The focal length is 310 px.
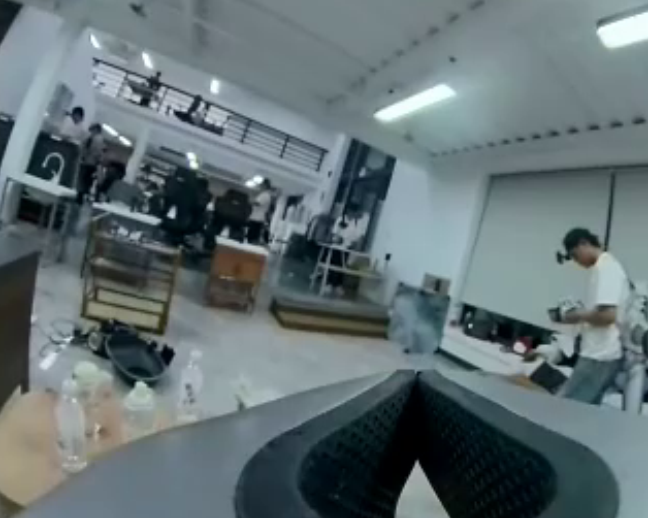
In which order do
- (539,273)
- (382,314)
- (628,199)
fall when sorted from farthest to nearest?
1. (382,314)
2. (539,273)
3. (628,199)

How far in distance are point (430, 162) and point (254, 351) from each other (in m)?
3.69

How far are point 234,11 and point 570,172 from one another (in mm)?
3861

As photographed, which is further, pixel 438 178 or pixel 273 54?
pixel 438 178

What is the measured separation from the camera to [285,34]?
2.59 metres

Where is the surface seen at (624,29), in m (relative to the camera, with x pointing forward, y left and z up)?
(0.824, -1.411, 1.128)

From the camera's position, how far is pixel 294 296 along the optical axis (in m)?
4.29

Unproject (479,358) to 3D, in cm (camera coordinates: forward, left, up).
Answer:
(320.7, -169.8, -117.4)

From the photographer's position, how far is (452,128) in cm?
340.1

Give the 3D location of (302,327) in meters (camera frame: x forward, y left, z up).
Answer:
(3.724, 0.262, -0.789)

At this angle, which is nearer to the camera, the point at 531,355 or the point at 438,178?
the point at 531,355

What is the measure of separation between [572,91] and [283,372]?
3354 millimetres

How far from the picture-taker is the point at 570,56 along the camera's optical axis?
1504mm

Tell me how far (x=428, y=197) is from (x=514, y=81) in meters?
2.56

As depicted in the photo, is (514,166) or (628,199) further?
(514,166)

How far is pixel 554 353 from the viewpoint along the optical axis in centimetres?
237.5

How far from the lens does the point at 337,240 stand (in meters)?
4.86

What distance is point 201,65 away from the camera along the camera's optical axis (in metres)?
3.41

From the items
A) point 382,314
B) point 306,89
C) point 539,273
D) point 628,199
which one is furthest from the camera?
point 382,314

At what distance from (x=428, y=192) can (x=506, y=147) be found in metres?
1.50

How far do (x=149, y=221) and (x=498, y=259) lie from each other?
396.8cm

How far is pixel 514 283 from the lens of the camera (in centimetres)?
318.6

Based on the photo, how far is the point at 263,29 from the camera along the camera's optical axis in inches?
103.20
